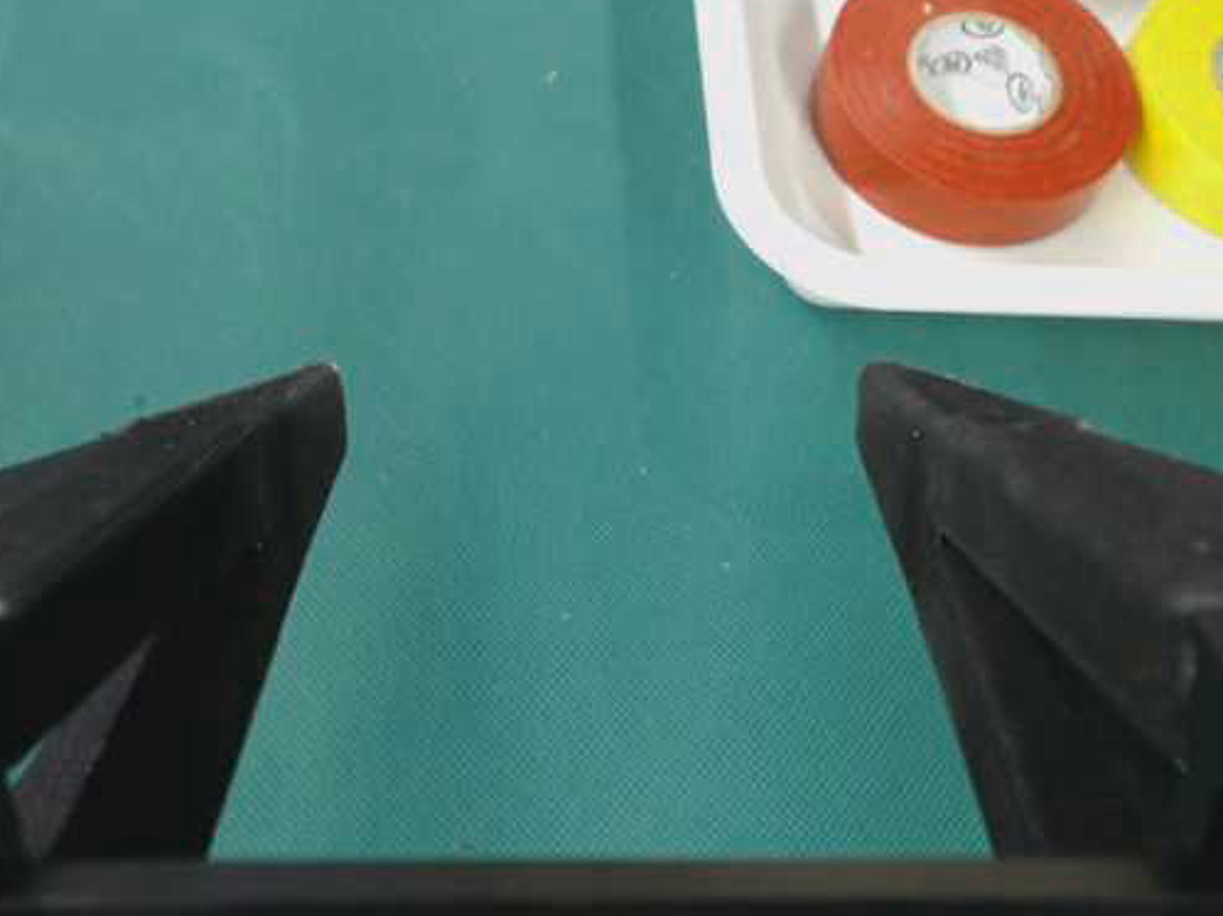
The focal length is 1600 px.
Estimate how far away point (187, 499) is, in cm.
11.6
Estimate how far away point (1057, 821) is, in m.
0.115
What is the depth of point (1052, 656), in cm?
12.3
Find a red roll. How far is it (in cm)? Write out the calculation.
Position in the image: (981, 99)
Opposite edges: (837, 23), (1104, 175)
Size in pixels = sqrt((1104 - 837)^2 + (175 - 23)^2) = 307 px
Real size: about 7.0 cm
Depth = focal length * real size / size in pixels = 1600 * 7.0 / 307 = 36.5 cm
